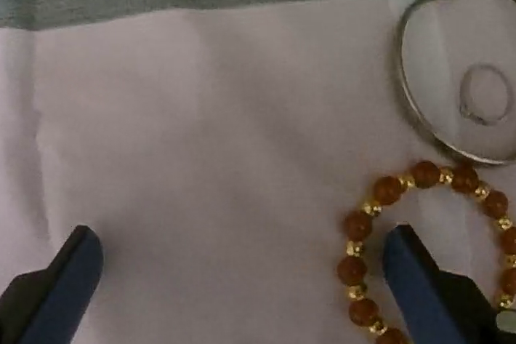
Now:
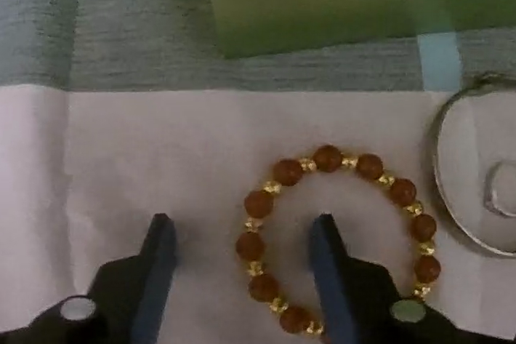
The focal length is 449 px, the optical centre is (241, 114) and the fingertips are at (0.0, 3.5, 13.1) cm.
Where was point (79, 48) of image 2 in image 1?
out of view
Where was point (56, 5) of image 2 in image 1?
out of view
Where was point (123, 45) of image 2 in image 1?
out of view
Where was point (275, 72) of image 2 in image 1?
out of view
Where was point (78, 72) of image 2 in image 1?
[41, 12]
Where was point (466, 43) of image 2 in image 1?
out of view
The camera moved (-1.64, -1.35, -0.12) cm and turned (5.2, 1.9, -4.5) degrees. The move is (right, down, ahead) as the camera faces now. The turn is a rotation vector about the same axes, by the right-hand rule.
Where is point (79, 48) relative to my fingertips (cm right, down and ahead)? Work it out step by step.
In image 1: out of view, so can't triangulate
Depth ~ 14.3 cm
Right of the camera ~ -5.4 cm
Down from the camera ~ -2.2 cm
From the fingertips = (right, down, depth) - fingertips = (-5.4, -2.2, 14.3) - (0.0, 3.5, 13.1) = (-5.4, -5.7, 1.2) cm
Between the fingers? no
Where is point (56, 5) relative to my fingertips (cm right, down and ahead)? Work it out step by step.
In image 1: out of view, so can't triangulate
Depth ~ 14.7 cm
Right of the camera ~ -6.6 cm
Down from the camera ~ -3.9 cm
From the fingertips = (right, down, depth) - fingertips = (-6.6, -3.9, 14.7) - (0.0, 3.5, 13.1) = (-6.6, -7.4, 1.6) cm
Between the fingers? no
